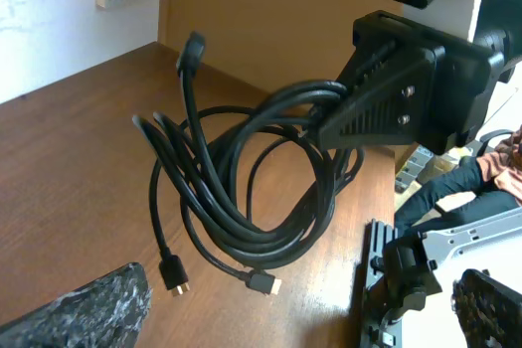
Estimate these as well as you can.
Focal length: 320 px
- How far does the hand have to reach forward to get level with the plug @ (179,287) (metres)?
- The plug @ (179,287): 0.097 metres.
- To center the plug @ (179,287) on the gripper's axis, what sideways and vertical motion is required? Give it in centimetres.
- Move 9.1 centimetres to the left and 10.3 centimetres down.
